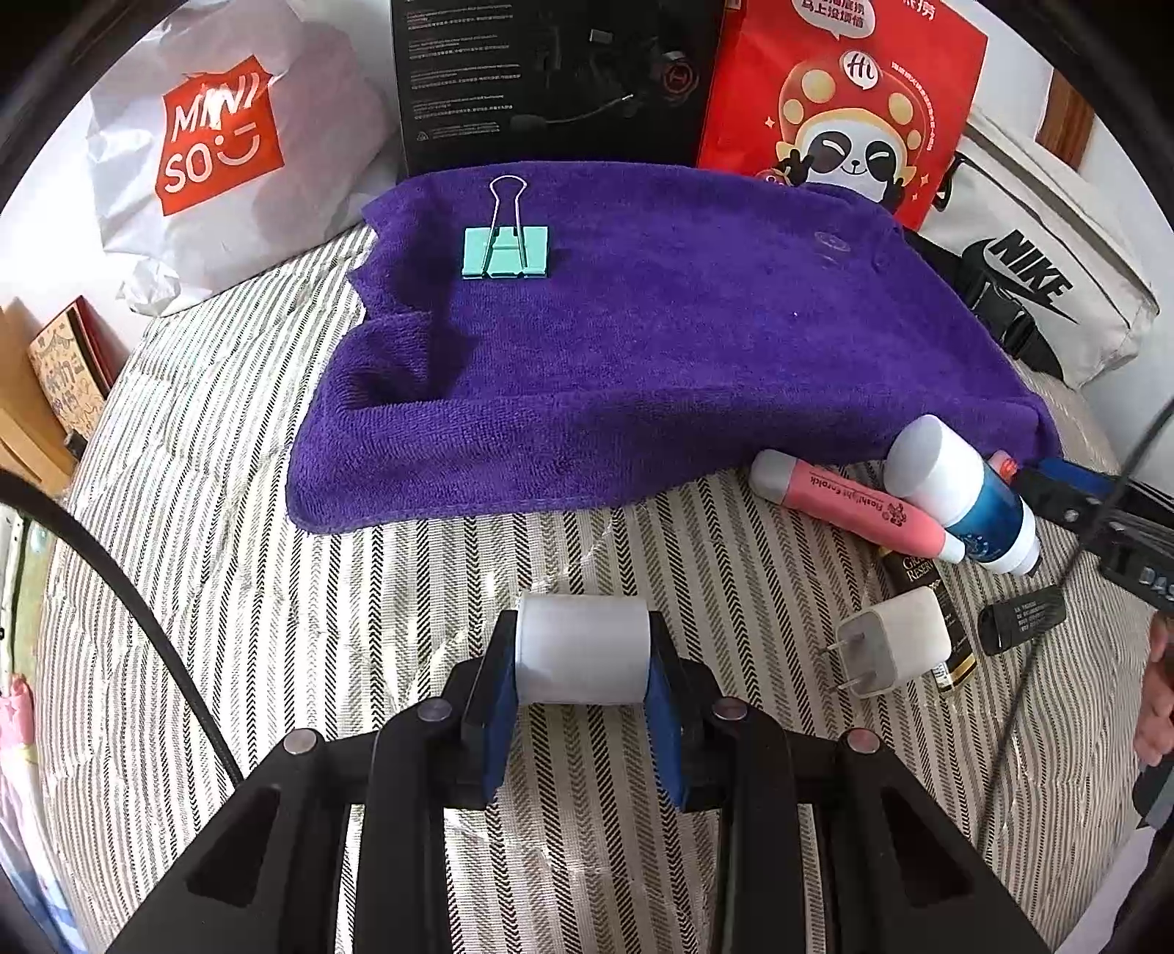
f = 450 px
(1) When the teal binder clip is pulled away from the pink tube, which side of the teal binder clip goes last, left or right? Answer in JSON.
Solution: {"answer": "right"}
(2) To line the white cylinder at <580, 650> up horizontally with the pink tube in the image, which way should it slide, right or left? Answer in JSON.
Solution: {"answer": "right"}
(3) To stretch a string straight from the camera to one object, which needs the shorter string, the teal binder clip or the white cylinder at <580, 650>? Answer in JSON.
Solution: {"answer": "the white cylinder"}
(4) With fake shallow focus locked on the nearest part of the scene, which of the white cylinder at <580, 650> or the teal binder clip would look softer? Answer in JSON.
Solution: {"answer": "the teal binder clip"}
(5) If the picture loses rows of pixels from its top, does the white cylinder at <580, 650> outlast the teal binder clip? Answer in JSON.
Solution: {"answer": "yes"}
